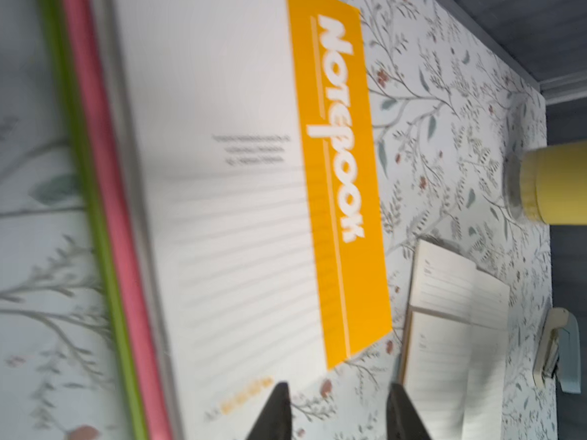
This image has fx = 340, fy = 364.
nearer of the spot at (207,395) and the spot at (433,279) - The spot at (207,395)
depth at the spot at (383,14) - 29 cm
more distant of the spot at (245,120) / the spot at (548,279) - The spot at (548,279)
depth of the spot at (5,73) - 14 cm
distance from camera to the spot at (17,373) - 15 cm
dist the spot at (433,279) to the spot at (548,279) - 49 cm
